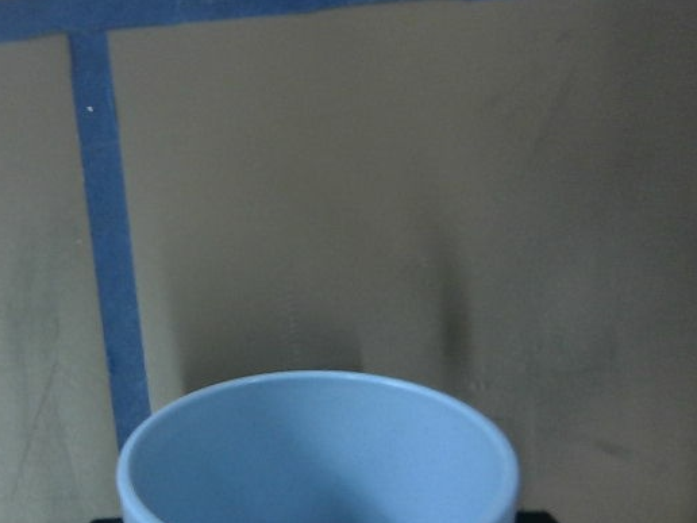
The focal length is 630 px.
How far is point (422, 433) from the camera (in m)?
0.158
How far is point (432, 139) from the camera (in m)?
0.157
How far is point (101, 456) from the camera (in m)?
0.171
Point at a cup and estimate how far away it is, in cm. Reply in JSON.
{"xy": [291, 496], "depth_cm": 16.5}
